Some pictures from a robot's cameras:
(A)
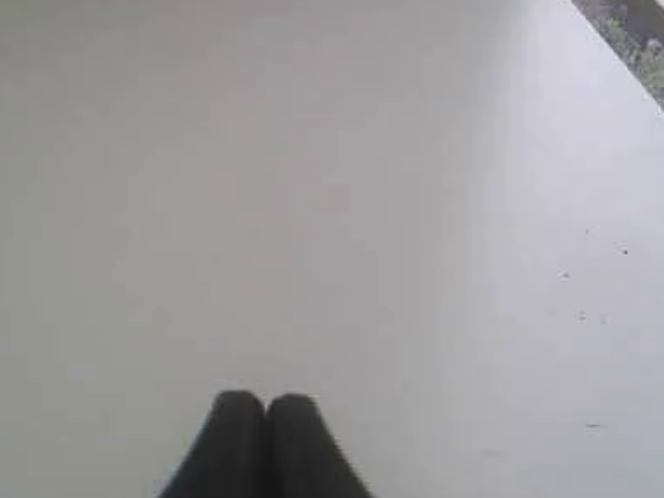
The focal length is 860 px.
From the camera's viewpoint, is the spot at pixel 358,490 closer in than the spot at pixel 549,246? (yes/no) yes
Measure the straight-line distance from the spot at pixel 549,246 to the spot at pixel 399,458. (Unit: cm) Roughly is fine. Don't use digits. fifteen centimetres
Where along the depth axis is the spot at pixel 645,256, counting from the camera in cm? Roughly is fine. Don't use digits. forty-one centimetres
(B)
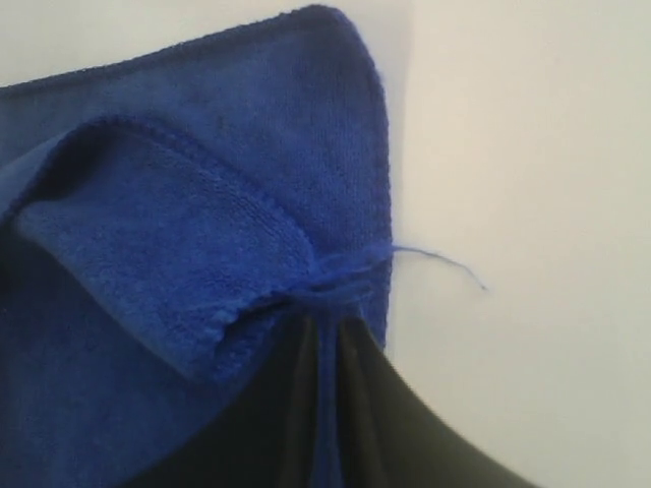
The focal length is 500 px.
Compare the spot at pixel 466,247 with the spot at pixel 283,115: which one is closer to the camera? the spot at pixel 466,247
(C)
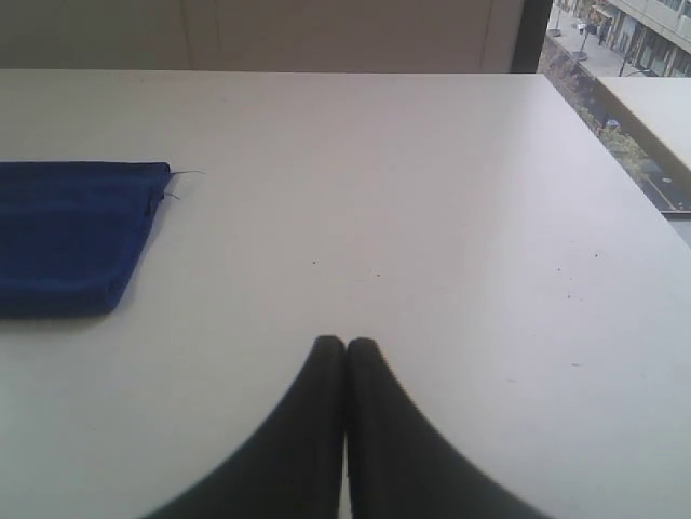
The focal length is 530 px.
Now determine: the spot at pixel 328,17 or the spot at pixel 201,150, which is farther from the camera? the spot at pixel 328,17
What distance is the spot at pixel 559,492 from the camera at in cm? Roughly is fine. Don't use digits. twenty-five centimetres
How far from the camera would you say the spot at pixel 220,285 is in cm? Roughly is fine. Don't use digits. thirty-seven centimetres
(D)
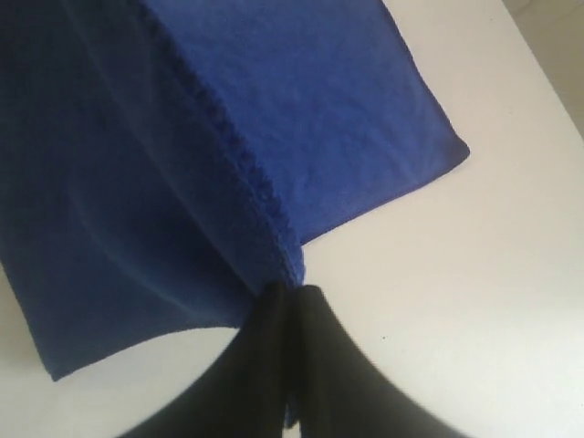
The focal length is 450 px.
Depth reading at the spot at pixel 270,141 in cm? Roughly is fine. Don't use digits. thirty-eight centimetres
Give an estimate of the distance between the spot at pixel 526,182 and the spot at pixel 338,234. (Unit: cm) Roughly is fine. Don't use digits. twenty-five centimetres
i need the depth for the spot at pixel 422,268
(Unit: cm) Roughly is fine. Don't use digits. forty-two centimetres
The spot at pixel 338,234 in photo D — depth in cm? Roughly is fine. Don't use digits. forty centimetres
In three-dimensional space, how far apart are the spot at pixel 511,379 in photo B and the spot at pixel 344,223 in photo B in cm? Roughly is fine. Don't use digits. six centimetres
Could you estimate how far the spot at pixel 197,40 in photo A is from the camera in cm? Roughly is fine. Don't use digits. fifty-seven centimetres
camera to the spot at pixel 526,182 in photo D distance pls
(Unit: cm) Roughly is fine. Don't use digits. fifty-one centimetres
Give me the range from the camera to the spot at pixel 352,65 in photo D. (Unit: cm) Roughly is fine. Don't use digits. forty-five centimetres
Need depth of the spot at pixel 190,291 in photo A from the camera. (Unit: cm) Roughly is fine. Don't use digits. thirty-seven centimetres
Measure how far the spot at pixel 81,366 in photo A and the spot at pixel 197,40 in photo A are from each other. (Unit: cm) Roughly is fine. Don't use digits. thirty centimetres
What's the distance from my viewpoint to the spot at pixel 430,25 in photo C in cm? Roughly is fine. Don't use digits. one hundred one centimetres
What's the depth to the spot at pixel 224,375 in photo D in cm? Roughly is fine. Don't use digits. seven centimetres
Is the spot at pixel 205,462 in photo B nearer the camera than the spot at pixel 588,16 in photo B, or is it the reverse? the spot at pixel 205,462 in photo B
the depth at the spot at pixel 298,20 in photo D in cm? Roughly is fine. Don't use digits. forty-four centimetres
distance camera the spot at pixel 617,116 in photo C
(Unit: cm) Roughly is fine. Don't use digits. sixty-seven centimetres
